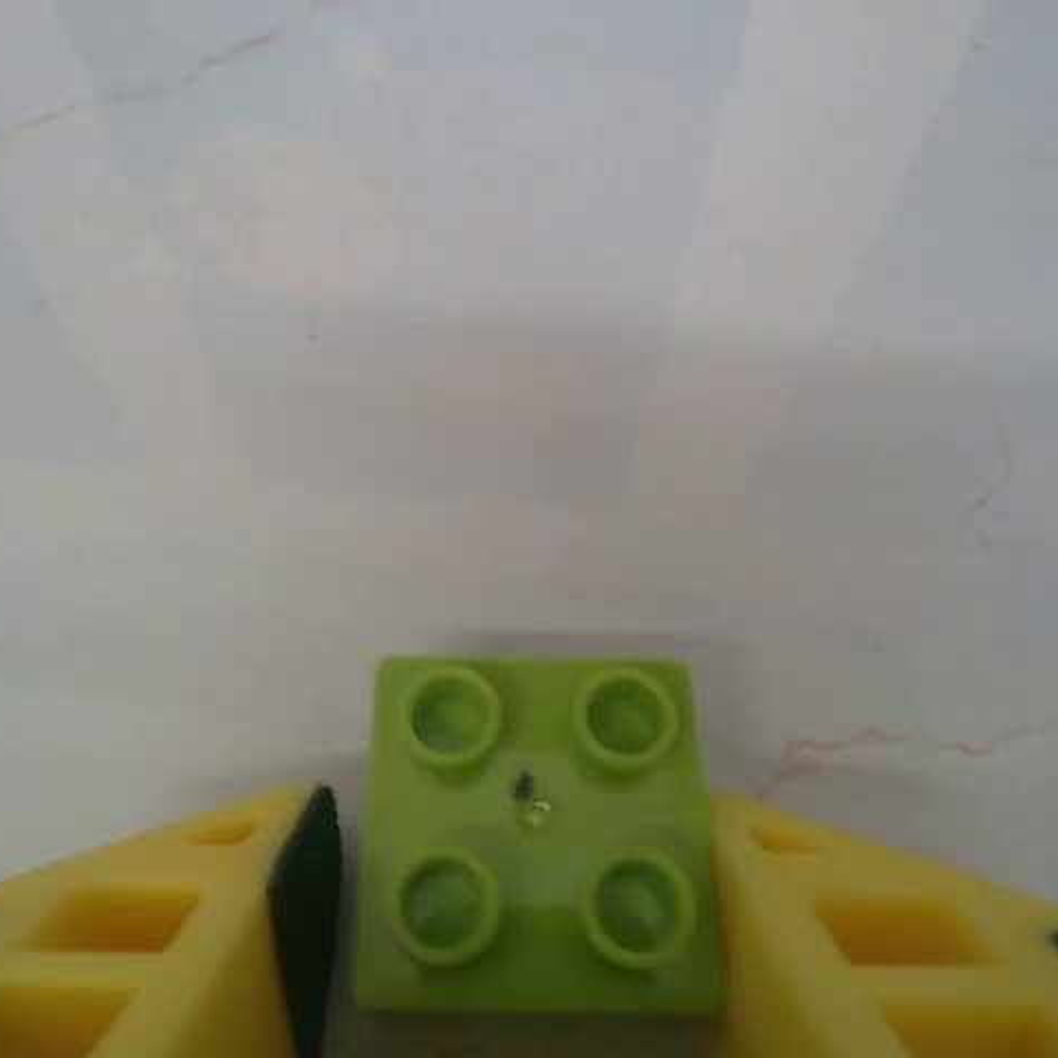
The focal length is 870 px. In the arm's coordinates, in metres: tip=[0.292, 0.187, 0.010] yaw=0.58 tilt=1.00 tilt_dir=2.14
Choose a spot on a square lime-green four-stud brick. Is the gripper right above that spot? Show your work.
Square lime-green four-stud brick: pixel (541, 836)
Spot straight below the gripper: (506, 838)
Error right in the image ≈ 0.003 m
Error up in the image ≈ -0.003 m
Image right, in the arm's axes = (cos(yaw), sin(yaw)) = (cos(0.58), sin(0.58)) = (0.836, 0.548)
Image up, in the arm's axes = (-sin(yaw), cos(yaw)) = (-0.548, 0.836)
Move = error right * image right + error up * image up = 0.003 * (0.836, 0.548) + (-0.003) * (-0.548, 0.836) = (0.004, -0.001) m
New position = tip + move = (0.292, 0.187) + (0.004, -0.001) = (0.296, 0.186) m
Distance to move = sqrt(0.004^2 + (-0.001)^2) = 0.004 m
Lined up (within 0.02 m)? 0.004 < 0.02, so yes
